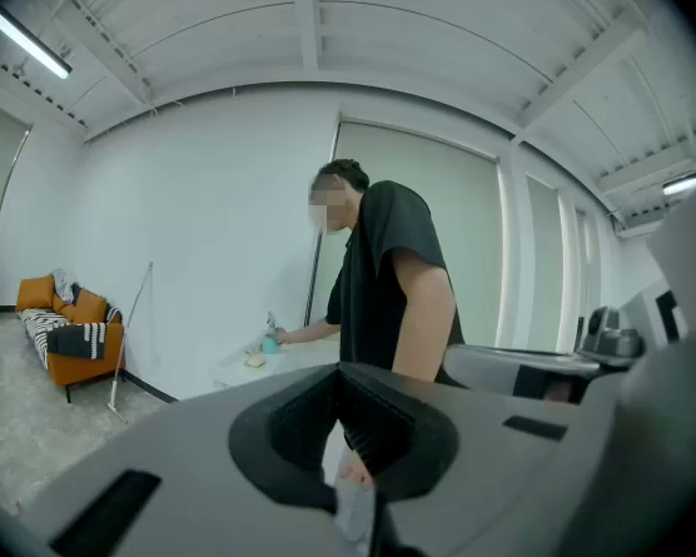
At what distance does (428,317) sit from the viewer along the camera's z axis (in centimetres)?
28.1

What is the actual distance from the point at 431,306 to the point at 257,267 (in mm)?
1030

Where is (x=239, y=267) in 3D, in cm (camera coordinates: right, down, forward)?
(-65.9, -6.7, 104.9)

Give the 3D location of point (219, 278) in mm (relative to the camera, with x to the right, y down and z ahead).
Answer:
(-800, 3, 1037)

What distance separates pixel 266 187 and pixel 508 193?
208.4 centimetres

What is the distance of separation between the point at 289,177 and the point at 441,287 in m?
1.17

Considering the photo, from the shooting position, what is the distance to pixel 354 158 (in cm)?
132.2

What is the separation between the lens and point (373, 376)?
92 millimetres

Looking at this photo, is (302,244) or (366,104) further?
(366,104)

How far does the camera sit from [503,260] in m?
1.40

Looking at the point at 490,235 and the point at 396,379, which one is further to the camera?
the point at 490,235

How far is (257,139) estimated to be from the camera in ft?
3.59

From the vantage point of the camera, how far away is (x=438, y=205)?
1360mm

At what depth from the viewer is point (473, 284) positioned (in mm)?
1363

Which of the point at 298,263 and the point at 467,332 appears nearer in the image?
the point at 298,263

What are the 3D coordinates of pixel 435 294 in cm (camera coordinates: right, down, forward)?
(13.9, 2.6, 28.7)

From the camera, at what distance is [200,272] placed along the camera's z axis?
3.377ft

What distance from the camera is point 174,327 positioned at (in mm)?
997

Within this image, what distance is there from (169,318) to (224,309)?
0.49 metres

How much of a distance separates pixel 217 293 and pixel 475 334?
74.78 inches

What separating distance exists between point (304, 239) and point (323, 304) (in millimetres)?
458

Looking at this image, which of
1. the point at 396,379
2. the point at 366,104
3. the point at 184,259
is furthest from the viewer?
the point at 366,104

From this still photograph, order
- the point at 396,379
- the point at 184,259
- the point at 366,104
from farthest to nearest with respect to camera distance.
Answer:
1. the point at 366,104
2. the point at 184,259
3. the point at 396,379
